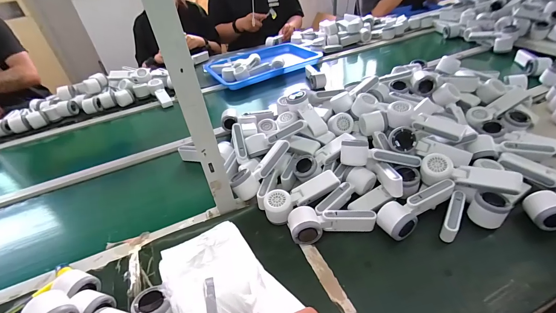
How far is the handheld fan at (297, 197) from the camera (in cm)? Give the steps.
Edge pixels: (266, 217), (332, 171)
Actual size ≈ 17.1 cm
Apparent size = √((332 − 266)² + (217 − 171)²) = 80 px
Focal length ≈ 290 px
Distance = focal length × actual size ÷ apparent size = 290 × 17.1 ÷ 80 = 62.0 cm
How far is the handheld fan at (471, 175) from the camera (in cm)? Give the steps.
Edge pixels: (420, 167), (523, 178)
Actual size ≈ 20.3 cm
Apparent size = √((523 − 420)² + (178 − 167)²) = 104 px
Distance = focal length × actual size ÷ apparent size = 290 × 20.3 ÷ 104 = 56.6 cm
